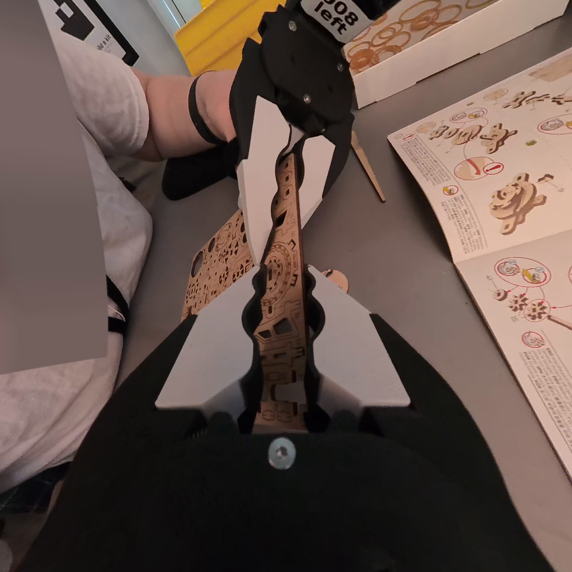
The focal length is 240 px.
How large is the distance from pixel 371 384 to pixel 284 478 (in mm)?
34

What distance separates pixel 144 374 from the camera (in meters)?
0.07

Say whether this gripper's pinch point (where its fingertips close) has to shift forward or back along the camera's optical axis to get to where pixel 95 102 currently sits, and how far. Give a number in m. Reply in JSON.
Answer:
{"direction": "forward", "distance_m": 0.123}

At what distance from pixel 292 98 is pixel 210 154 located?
0.22m

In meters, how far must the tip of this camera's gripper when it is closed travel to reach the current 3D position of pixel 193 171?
0.27

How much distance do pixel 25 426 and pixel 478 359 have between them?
0.32 m

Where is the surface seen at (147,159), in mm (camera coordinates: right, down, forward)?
(-217, -197, 375)

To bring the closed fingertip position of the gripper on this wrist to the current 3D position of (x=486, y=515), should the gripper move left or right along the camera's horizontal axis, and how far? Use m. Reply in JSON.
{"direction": "right", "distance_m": 0.039}

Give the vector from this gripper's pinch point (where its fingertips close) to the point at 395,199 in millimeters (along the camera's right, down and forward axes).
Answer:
(94, -60, 50)

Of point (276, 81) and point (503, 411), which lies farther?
point (276, 81)

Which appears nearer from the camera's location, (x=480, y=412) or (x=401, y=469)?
(x=401, y=469)

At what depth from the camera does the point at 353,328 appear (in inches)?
3.44

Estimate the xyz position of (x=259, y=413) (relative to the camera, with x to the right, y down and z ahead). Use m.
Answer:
(-0.015, 0.072, 0.136)

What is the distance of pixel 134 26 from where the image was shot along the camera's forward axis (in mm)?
1766

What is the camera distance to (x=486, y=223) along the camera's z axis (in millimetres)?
154

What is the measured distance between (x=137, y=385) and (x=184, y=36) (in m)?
0.49

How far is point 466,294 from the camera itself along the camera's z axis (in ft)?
0.51

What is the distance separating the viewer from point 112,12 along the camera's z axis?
1680mm

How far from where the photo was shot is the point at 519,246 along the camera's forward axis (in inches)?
5.91

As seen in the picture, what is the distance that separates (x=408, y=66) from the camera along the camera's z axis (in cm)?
22.9

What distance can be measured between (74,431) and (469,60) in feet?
1.67

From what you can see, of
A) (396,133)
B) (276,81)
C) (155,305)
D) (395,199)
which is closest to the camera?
(276,81)

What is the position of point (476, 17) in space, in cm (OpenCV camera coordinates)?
(15.9, -22.4, 20.0)

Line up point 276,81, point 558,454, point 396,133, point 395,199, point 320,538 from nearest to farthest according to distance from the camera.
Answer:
point 320,538
point 558,454
point 276,81
point 395,199
point 396,133

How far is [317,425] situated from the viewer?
127 millimetres

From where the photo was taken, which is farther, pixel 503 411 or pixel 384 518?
pixel 503 411

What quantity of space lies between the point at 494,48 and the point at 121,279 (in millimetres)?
452
